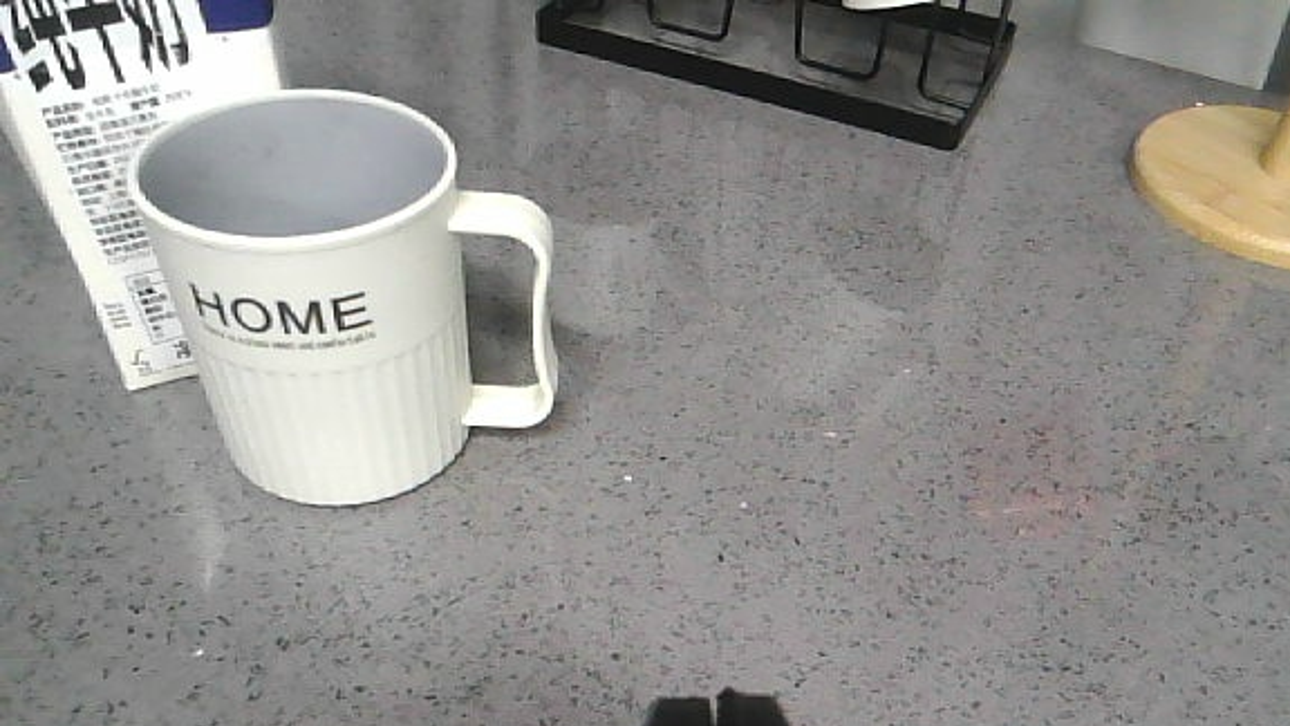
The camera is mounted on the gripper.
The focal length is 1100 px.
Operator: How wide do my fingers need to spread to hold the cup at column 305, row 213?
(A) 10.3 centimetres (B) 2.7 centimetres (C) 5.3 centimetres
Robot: A
